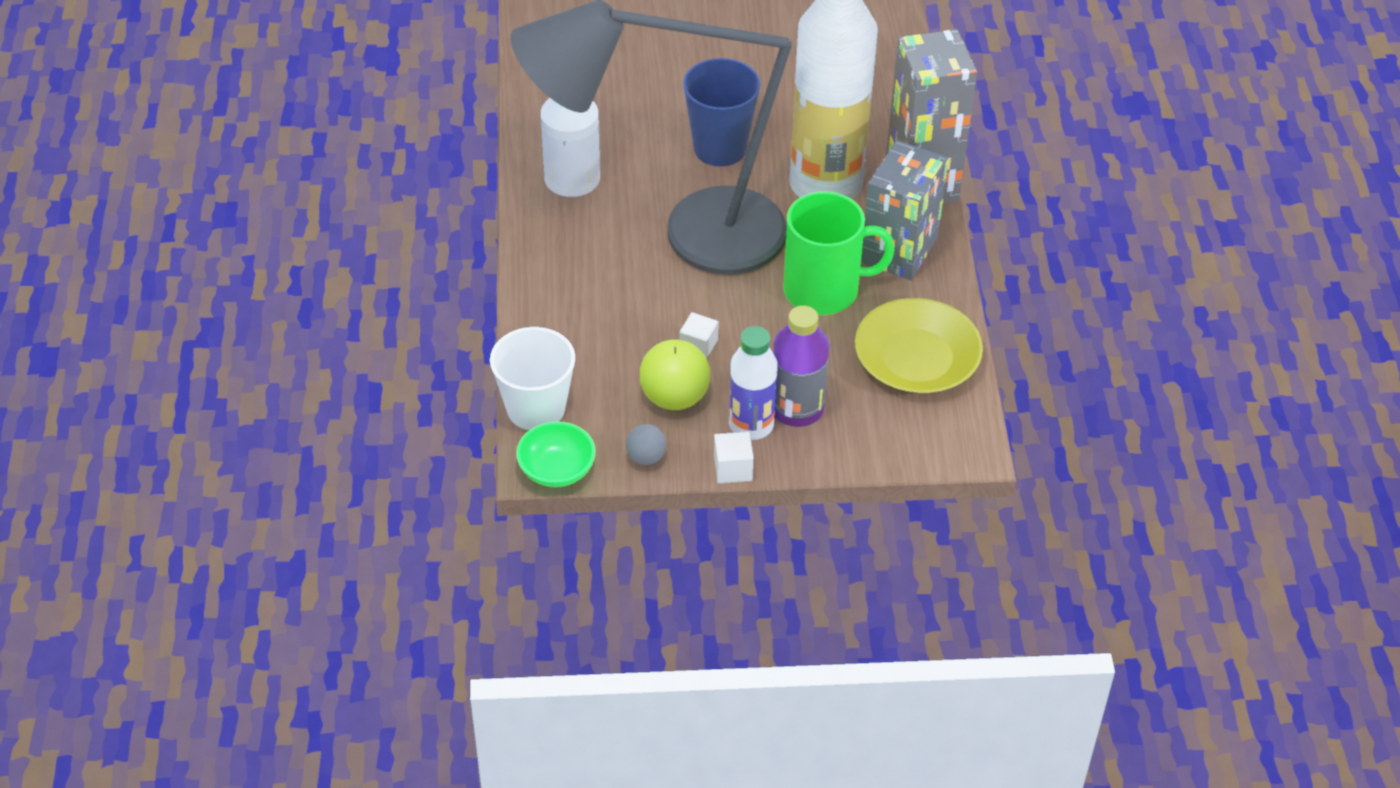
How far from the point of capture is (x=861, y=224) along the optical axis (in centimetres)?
241.3

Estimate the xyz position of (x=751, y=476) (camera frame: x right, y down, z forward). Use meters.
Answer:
(0.054, 0.087, 2.311)

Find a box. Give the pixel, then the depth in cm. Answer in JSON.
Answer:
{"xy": [934, 100], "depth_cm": 246.2}

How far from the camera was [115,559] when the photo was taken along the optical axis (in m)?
3.388

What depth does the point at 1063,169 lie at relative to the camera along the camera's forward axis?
3.987 meters

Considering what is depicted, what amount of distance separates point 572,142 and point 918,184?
1.329ft

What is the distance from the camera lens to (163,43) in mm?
4186

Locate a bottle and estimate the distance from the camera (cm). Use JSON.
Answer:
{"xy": [753, 385], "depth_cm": 228.7}

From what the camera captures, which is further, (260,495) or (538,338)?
(260,495)

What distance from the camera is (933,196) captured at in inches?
96.94

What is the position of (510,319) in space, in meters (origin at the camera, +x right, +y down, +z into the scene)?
(-0.213, -0.084, 2.464)

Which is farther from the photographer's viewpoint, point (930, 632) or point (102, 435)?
point (102, 435)

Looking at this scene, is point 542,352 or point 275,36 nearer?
point 542,352

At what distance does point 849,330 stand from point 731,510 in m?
1.044

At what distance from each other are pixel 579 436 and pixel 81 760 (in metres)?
1.221

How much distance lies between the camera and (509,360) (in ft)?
7.725

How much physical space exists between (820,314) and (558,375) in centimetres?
31.4

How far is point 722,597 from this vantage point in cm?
335.5

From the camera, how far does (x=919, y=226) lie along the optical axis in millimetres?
2452
